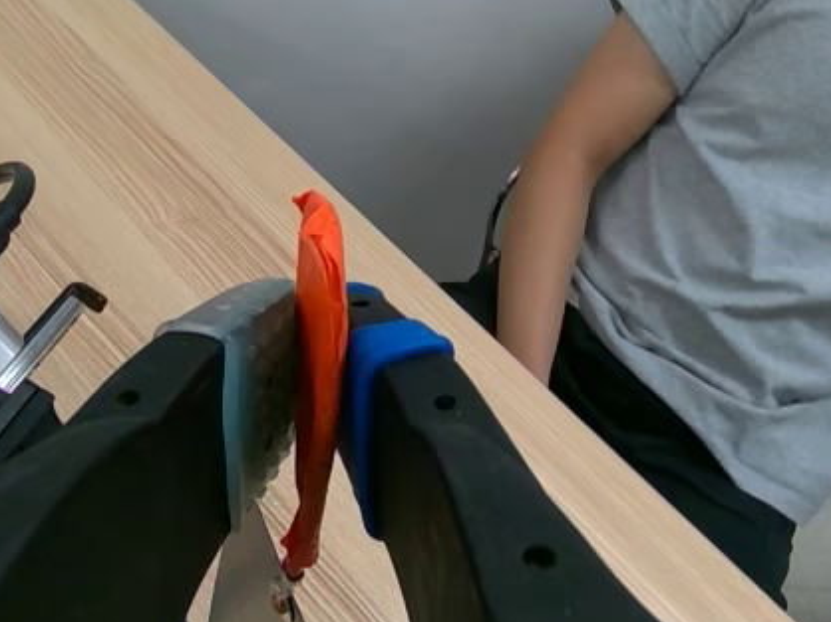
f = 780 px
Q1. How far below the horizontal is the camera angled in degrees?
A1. 49 deg.

